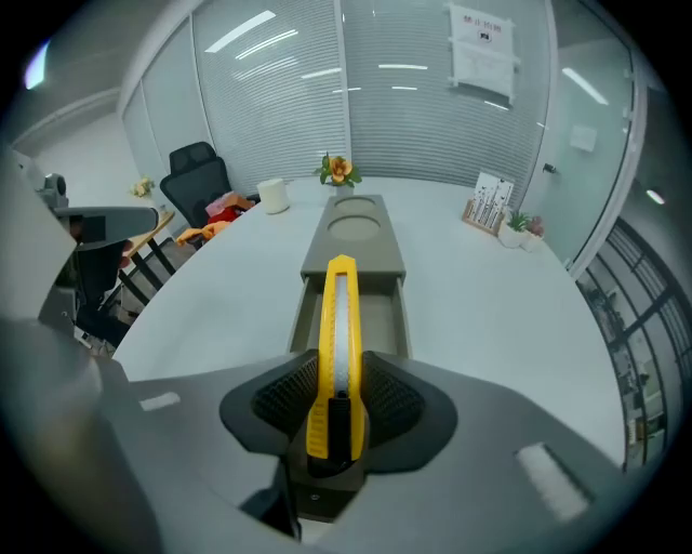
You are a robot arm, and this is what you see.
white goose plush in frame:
No.
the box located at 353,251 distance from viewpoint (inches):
7.7
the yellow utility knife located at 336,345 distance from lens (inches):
4.1
